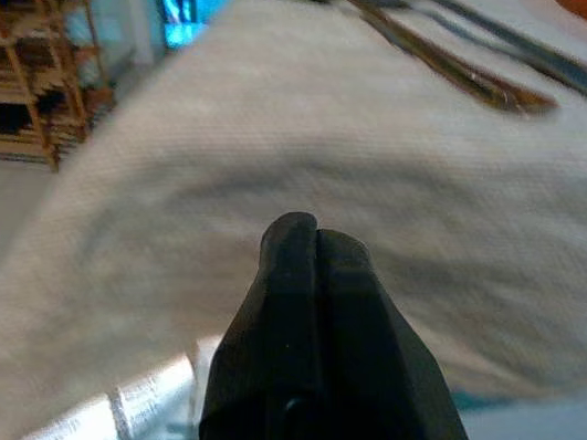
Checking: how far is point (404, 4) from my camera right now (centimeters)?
I'd estimate 22.0 cm.

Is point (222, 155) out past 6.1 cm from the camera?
Yes.

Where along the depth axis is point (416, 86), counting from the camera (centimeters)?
14.9 cm or so.

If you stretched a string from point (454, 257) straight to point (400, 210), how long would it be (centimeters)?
approx 2.3 cm

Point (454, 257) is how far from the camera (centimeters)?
The camera is 13.4 cm from point (454, 257).

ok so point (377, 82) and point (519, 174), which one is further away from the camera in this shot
Point (377, 82), it's more distant.

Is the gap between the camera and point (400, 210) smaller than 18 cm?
Yes.

